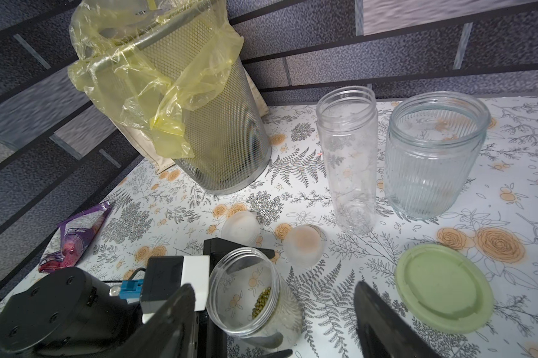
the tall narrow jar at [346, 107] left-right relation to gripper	Right.
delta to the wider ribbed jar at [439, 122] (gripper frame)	Right 17.0 cm; up 4.2 cm; forward 14.9 cm.
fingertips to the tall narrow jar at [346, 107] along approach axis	14.4 cm.
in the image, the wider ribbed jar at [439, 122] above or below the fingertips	Above.
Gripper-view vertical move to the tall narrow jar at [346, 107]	Up.
